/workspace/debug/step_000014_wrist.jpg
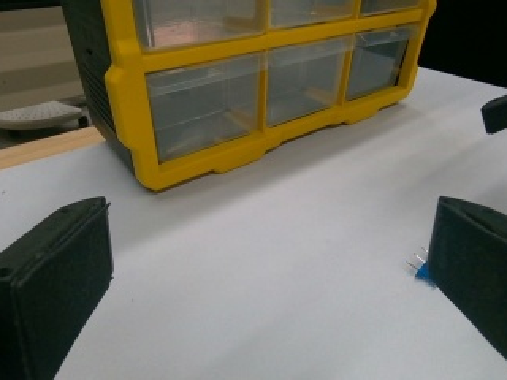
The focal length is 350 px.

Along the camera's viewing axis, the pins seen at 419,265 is 247 mm out.
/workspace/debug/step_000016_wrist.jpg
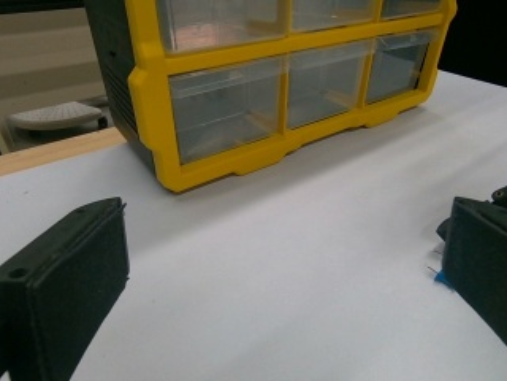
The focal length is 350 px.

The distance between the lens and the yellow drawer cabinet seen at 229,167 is 324 mm.
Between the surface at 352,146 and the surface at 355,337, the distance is 238 mm.
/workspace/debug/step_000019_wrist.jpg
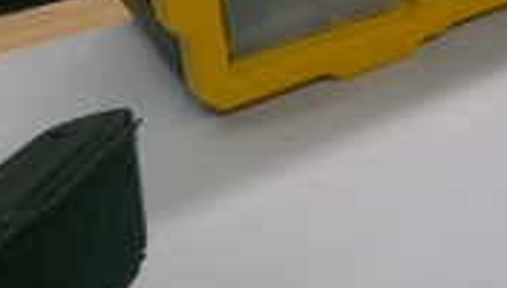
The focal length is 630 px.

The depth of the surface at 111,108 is 338 mm.
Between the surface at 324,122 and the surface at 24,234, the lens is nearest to the surface at 24,234.
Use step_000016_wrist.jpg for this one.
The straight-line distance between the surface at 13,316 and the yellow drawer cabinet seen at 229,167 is 273 mm.
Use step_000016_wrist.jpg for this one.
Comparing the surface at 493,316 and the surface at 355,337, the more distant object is the surface at 355,337.
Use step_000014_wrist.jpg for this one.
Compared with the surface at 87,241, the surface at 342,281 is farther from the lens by 159 mm.
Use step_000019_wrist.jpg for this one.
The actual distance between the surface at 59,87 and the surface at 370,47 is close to 169 mm.
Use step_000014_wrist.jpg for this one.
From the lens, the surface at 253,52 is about 298 mm away.
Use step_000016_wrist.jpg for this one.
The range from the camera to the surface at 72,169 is 350 mm.
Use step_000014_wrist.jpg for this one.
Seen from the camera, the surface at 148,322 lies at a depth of 202 mm.
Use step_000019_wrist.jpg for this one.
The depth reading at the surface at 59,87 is 358 mm.
